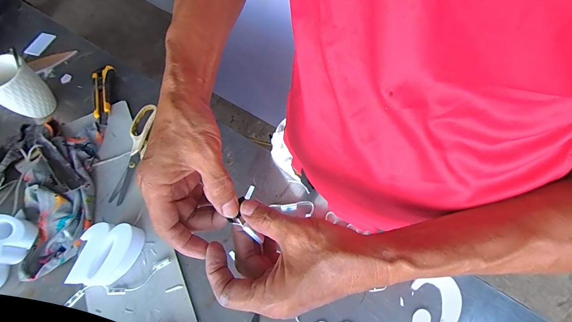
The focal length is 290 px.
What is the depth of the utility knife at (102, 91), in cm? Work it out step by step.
Edges: (106, 64), (100, 124)
Physical size parallel to the image plane ≈ 12.1 cm
Size in pixels = sqrt((106 - 100)^2 + (124 - 64)^2) = 60 px
Depth = focal length * physical size / size in pixels = 290 * 12.1 / 60 = 58.5 cm
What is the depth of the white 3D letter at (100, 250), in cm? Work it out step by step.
Edges: (64, 283), (143, 231)
Physical size parallel to the image plane ≈ 14.1 cm
Size in pixels = sqrt((143 - 64)^2 + (283 - 231)^2) = 95 px
Depth = focal length * physical size / size in pixels = 290 * 14.1 / 95 = 43.0 cm
